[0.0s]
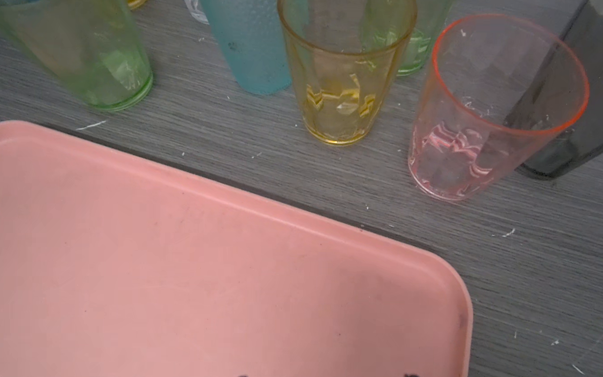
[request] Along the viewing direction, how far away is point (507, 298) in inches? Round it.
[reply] 7
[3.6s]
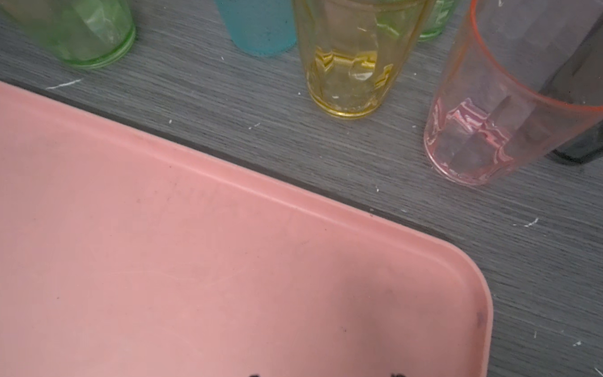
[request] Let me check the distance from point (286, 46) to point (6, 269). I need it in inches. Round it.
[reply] 9
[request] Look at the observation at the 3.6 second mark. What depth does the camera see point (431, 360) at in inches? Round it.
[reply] 6
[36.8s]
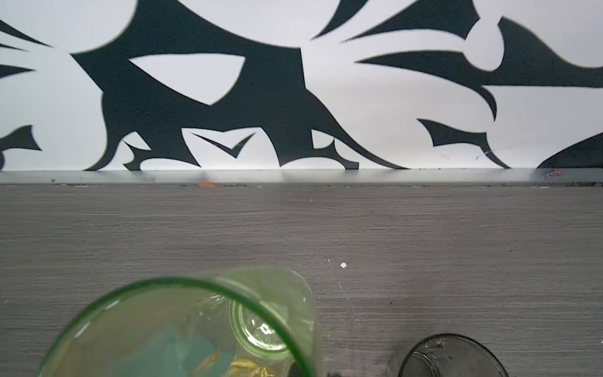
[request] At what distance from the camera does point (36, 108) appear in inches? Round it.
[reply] 16
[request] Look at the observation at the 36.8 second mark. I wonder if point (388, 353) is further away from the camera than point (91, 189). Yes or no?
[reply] No.
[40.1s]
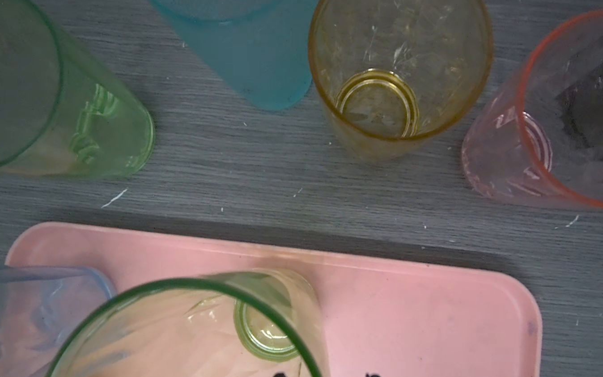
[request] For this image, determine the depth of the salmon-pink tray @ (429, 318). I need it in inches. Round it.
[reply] 8
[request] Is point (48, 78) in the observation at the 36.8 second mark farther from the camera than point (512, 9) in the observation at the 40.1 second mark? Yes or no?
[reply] Yes.
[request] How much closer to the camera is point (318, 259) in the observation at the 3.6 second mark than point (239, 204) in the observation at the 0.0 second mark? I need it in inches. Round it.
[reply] 2
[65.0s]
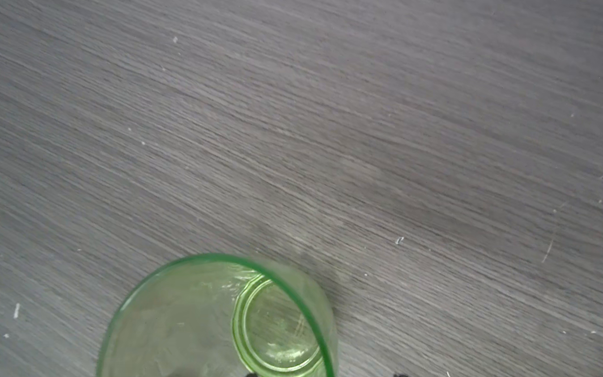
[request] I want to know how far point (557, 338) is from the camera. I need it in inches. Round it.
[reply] 6
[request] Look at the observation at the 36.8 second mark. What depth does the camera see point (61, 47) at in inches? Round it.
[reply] 13
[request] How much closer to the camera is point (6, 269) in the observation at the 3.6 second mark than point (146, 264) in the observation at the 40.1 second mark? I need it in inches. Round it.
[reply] 2
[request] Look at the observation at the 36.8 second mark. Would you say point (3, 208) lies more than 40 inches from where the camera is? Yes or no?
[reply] No.
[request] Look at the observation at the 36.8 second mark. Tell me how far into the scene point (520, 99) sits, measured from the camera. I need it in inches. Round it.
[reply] 13
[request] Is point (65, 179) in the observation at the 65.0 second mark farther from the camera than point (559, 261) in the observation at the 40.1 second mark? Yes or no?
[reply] Yes.
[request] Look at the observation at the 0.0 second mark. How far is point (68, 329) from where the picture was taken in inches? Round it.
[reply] 8
